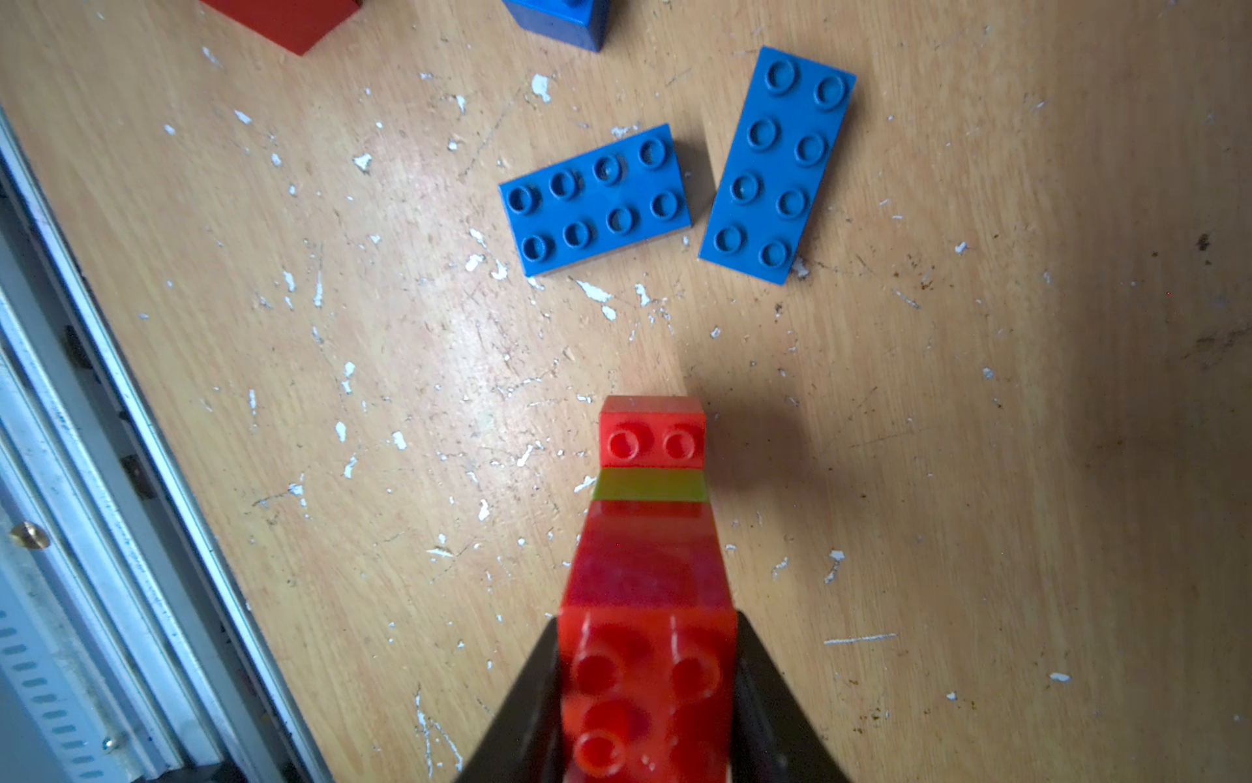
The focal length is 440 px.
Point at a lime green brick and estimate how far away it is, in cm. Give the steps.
Position in the image: (649, 488)
Edge pixels: (596, 484), (706, 486)
Size in pixels = √((706 - 596)² + (486 - 484)²) = 110 px
True size ≈ 3.0 cm
Distance from the camera = focal length · true size / size in pixels = 440 · 3.0 / 110 = 12.0 cm
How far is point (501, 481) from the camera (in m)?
0.20
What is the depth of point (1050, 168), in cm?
15.1
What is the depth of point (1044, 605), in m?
0.19
